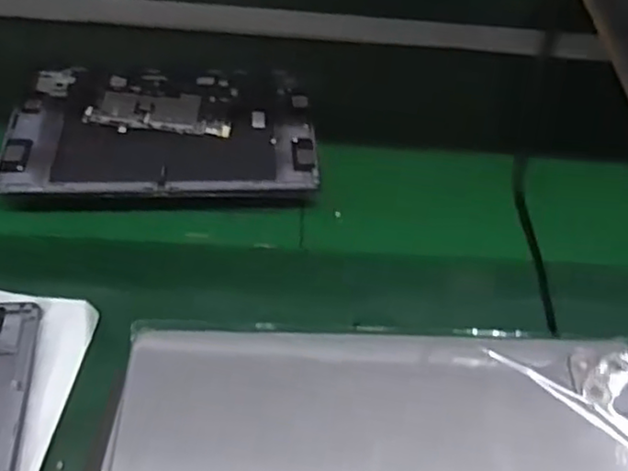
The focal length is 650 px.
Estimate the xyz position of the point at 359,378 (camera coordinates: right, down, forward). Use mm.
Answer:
(38, 117, 543)

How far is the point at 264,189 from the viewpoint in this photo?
53.5cm

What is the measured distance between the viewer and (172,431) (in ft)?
1.66

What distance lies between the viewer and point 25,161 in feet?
1.74

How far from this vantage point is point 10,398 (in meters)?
0.42

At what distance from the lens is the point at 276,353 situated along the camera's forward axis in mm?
537

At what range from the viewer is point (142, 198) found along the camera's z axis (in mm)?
518

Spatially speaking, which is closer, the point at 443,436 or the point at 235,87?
the point at 443,436

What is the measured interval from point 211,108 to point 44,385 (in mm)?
274

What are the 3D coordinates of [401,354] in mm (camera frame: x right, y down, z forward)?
(73, 98, 542)

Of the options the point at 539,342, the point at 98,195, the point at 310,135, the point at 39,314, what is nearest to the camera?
the point at 539,342

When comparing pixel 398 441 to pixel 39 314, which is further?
pixel 398 441

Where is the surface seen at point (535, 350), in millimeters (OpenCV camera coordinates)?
(113, 58, 331)

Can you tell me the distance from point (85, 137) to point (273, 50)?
20.7cm

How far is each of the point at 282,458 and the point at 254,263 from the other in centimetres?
15.7

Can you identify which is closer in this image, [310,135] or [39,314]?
[39,314]

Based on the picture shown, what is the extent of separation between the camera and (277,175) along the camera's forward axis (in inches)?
21.23

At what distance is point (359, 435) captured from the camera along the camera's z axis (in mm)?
539

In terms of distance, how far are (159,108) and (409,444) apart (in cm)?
35.5

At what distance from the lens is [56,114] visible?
1.856 ft

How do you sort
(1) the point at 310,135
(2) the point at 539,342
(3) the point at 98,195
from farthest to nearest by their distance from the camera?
(1) the point at 310,135 > (3) the point at 98,195 > (2) the point at 539,342

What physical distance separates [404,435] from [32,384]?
0.28 metres

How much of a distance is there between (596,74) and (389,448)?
59.0 cm
